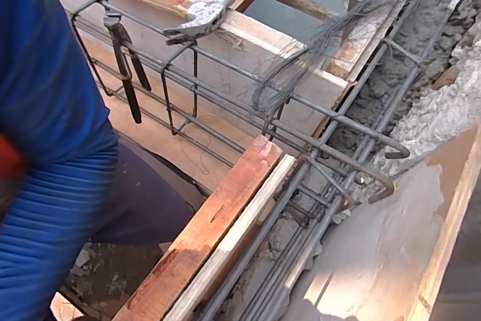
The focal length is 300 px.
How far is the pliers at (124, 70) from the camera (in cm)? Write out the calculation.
Edges: (107, 11), (141, 122)
True size parallel to the image plane ≈ 19.3 cm
Apparent size = √((141 − 107)² + (122 − 11)²) = 116 px
Depth = focal length × true size / apparent size = 300 × 19.3 / 116 = 49.9 cm
